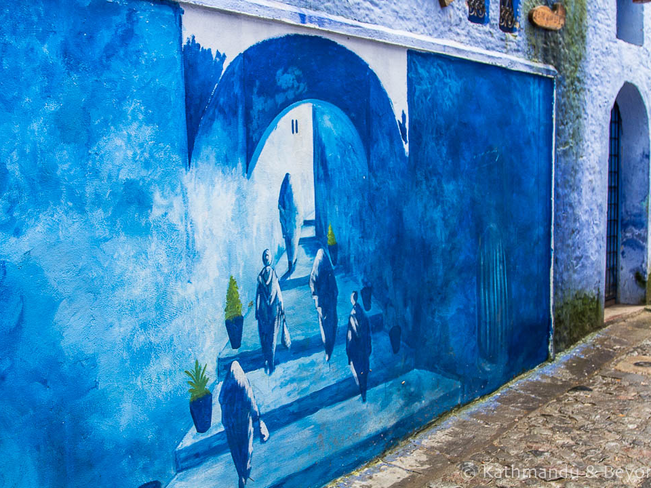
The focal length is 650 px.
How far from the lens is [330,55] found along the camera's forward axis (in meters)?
3.63

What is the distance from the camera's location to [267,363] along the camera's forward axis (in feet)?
10.9

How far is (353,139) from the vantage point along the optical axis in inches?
150

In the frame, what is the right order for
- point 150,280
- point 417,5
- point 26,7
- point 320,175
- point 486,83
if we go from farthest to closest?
point 486,83
point 417,5
point 320,175
point 150,280
point 26,7

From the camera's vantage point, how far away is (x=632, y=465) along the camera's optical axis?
398 centimetres

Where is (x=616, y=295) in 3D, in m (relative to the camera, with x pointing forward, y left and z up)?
(8.60, -3.81, -0.68)

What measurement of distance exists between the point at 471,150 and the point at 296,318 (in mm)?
2236

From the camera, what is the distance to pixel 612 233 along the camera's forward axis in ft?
27.9

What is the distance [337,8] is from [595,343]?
4708 millimetres

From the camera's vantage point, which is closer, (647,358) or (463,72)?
(463,72)

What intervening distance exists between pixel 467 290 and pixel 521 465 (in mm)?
1404

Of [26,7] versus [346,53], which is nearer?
[26,7]

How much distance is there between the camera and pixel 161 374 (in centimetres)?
282

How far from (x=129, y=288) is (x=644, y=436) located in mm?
3591

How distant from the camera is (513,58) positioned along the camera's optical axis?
213 inches

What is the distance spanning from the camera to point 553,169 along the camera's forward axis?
20.0 feet

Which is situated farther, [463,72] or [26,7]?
[463,72]

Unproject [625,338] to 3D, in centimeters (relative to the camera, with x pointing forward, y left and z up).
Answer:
(690, -316, -100)

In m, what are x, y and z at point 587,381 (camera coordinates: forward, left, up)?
(5.58, -2.23, -1.17)

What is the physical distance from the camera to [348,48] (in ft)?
12.3

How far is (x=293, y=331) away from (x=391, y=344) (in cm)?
93

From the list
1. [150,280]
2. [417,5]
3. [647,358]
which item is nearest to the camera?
[150,280]

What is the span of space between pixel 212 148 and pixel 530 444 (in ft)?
9.48
